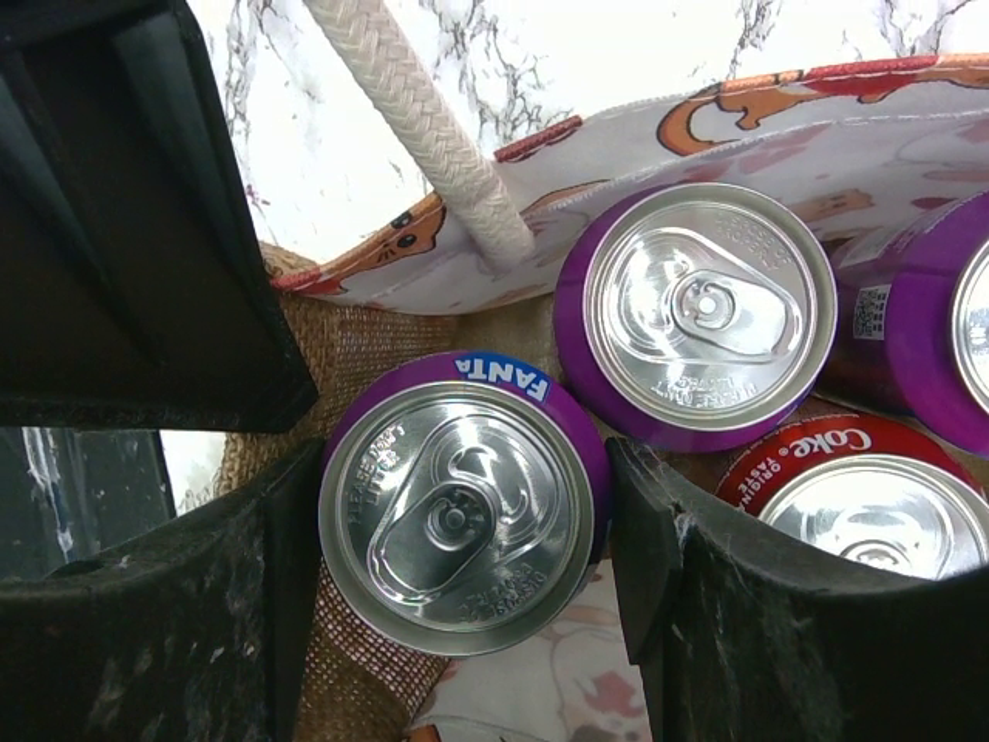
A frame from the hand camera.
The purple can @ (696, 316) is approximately 6.0 centimetres in width.
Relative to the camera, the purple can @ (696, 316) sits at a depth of 13.2 centimetres.
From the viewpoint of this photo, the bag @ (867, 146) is 13.0 centimetres away.
